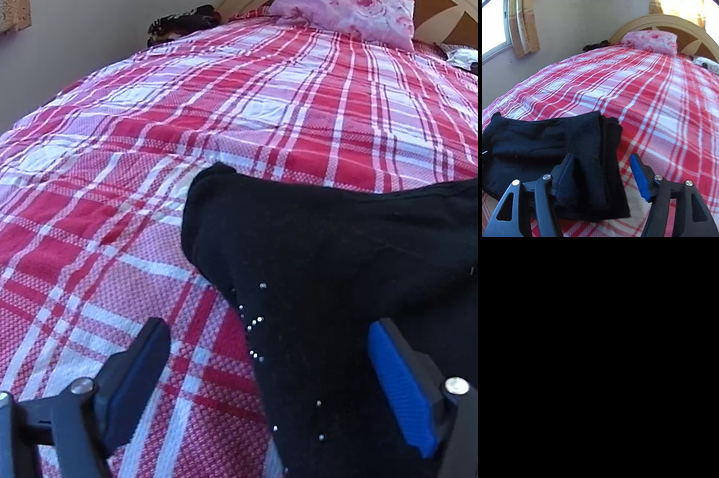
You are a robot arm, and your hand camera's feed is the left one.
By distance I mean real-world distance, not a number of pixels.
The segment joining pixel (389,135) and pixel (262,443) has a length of 308mm.
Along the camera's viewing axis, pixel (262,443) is 106mm out.
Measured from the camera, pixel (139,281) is 157mm away.
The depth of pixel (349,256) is 128mm.
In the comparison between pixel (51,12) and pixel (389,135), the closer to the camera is pixel (389,135).
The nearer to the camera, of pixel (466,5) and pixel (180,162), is pixel (180,162).
